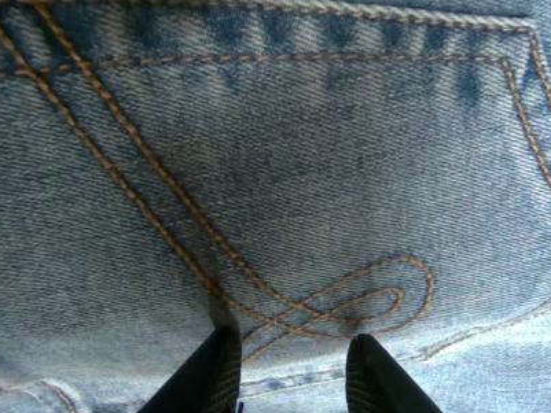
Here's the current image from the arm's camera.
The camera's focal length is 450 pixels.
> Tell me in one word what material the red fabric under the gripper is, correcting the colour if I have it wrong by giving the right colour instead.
Blue
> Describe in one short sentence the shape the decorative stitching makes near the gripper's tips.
The stitching lines cross and curve into a pair of nested, rounded loops.
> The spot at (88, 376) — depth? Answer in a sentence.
Its depth is about 109 millimeters.
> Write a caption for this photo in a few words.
Gripper over stitched blue denim
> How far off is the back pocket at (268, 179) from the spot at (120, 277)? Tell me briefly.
Straight line: 37 millimeters.
